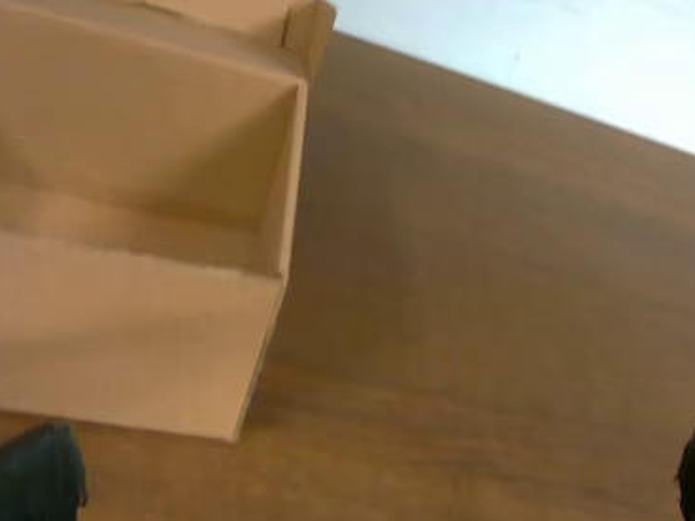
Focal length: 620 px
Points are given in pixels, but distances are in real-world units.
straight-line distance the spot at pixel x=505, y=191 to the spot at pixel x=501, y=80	184 mm.
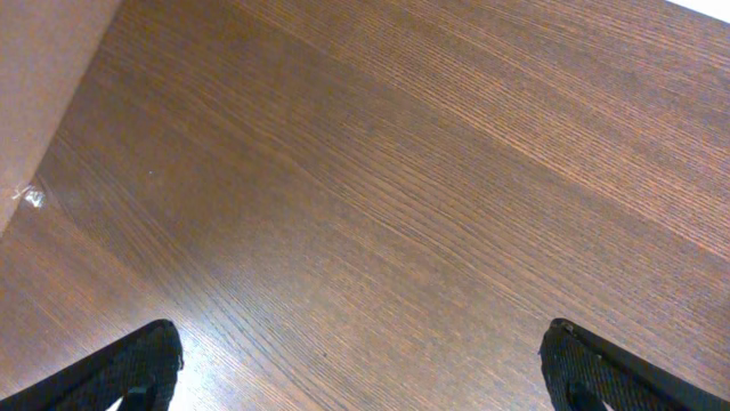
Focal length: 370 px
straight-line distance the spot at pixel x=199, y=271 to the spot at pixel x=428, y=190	228 mm.
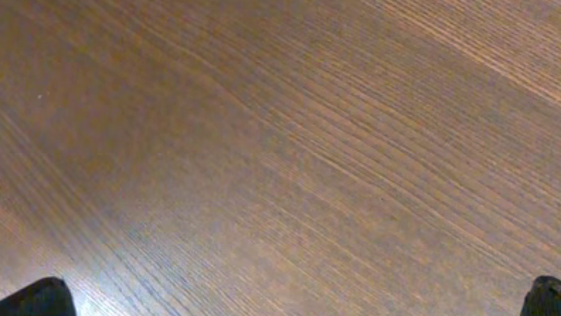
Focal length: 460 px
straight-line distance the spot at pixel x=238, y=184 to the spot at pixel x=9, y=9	254 mm.
